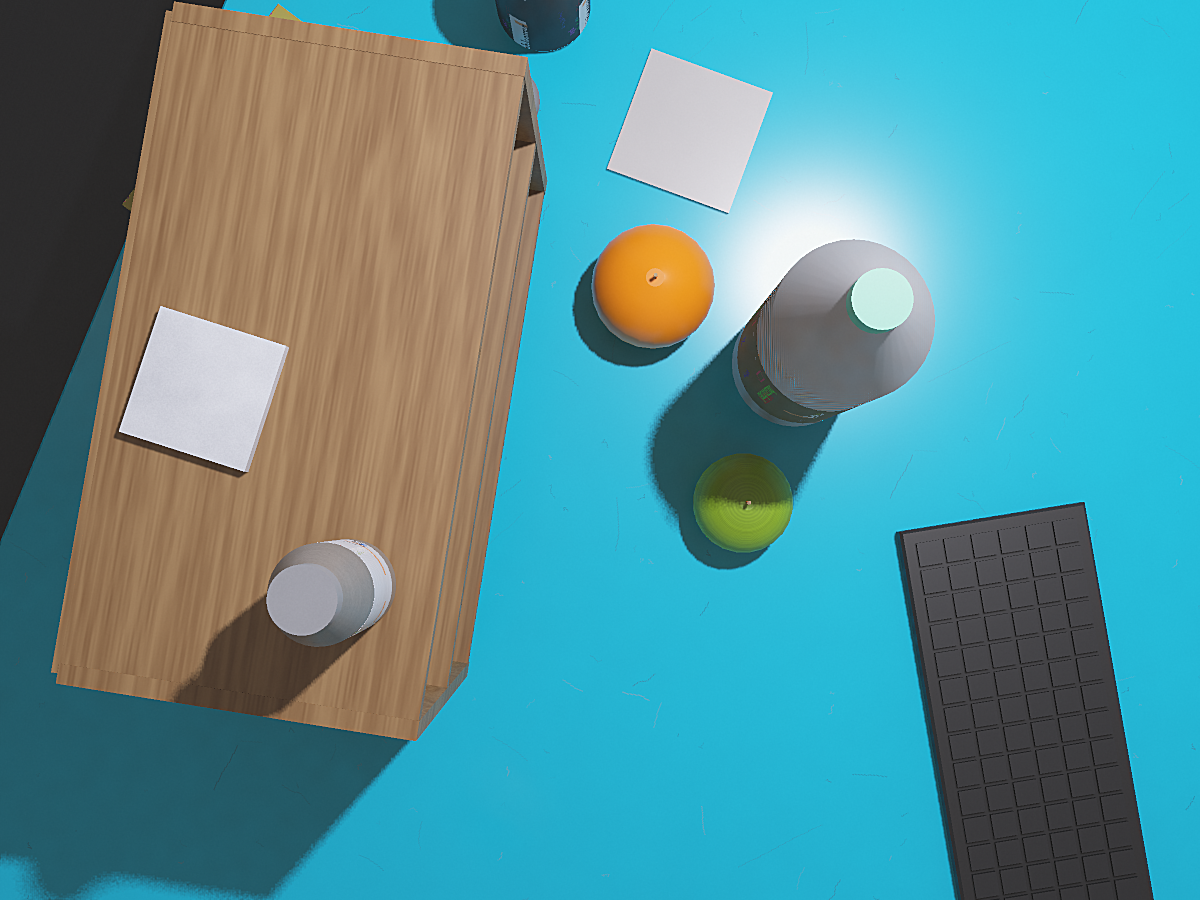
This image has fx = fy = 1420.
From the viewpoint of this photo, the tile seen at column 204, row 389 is 28.1 inches away.
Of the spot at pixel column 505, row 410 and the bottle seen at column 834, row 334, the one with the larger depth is the spot at pixel column 505, row 410.
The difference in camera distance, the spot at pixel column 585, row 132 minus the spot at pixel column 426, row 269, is 11.1 inches.
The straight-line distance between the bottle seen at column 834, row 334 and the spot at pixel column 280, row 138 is 11.8 inches.
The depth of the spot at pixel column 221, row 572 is 28.3 inches.
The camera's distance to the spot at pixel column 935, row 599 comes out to 38.4 inches.
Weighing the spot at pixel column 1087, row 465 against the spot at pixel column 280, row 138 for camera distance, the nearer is the spot at pixel column 280, row 138.
